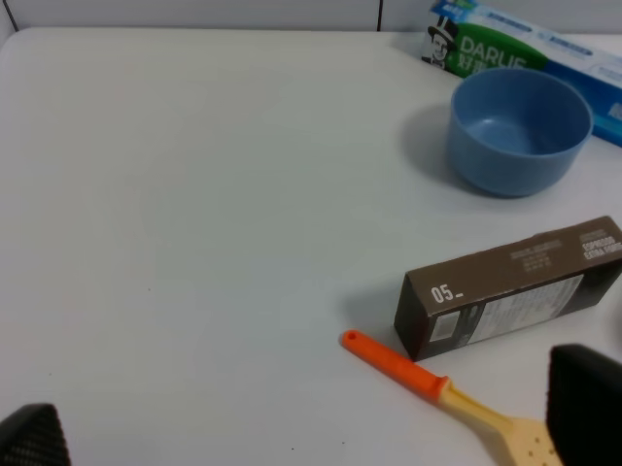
[request] The spot at pixel (218, 119) further away than the spot at pixel (374, 308)?
[reply] yes
[request] The spot at pixel (324, 177) further away than the spot at pixel (527, 429)?
[reply] yes
[request] The spot at pixel (128, 117) further away than the spot at pixel (322, 16)?
[reply] no
[request] How far off is the spot at pixel (39, 197) from whoever took this picture? Report lengths in meters. Number only.
[reply] 0.499
[request] Could you work out the distance between the spot at pixel (324, 177) and the spot at pixel (527, 429)? Report lengths in meters. Number only.
[reply] 0.261
